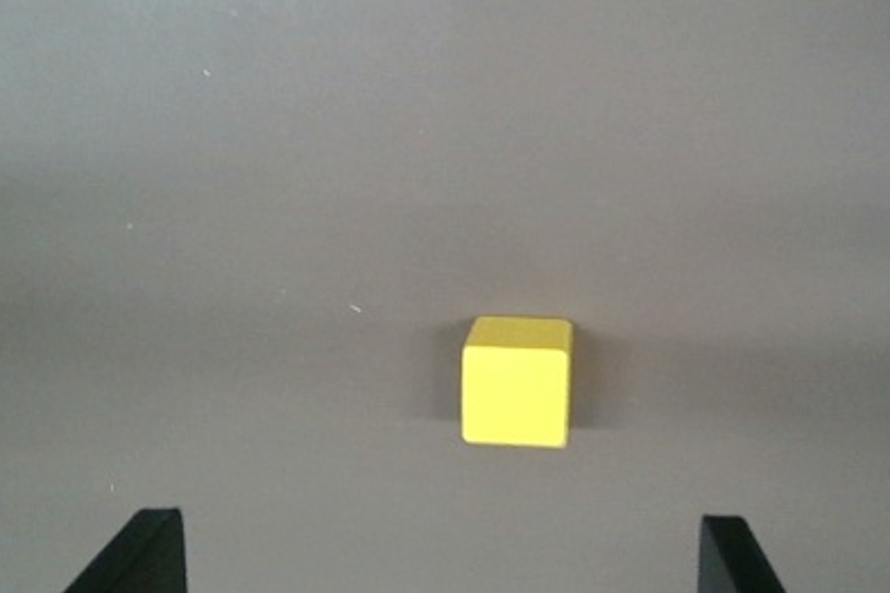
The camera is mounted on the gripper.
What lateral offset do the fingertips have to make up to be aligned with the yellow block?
Close to 1.7 cm to the right.
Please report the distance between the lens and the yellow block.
The yellow block sits about 41.7 cm away.
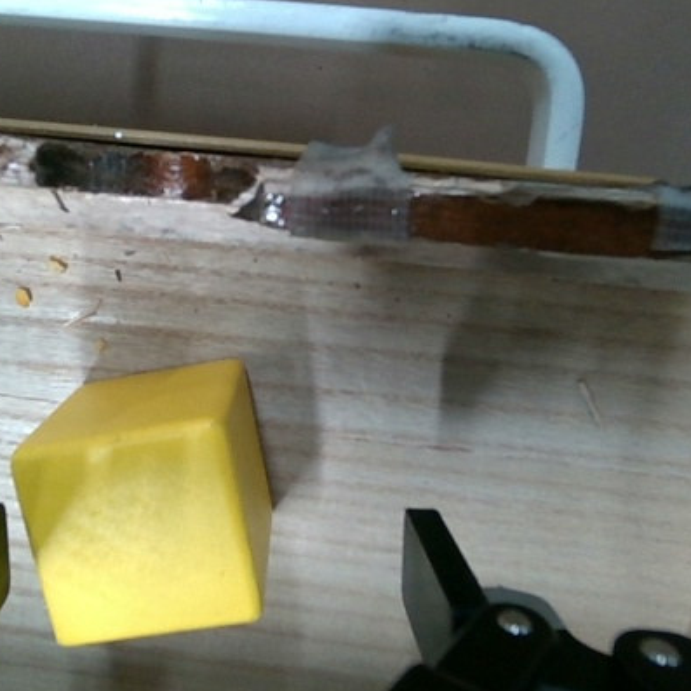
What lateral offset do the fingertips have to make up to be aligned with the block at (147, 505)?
Close to 1.3 cm to the left.
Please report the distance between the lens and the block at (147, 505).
The block at (147, 505) sits about 14.7 cm away.
